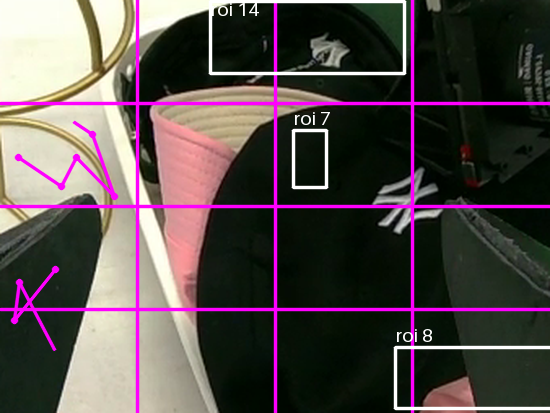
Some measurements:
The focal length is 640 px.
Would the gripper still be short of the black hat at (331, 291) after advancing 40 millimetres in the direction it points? Yes.
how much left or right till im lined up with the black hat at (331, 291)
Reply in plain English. Approximately 22 millimetres to the right.
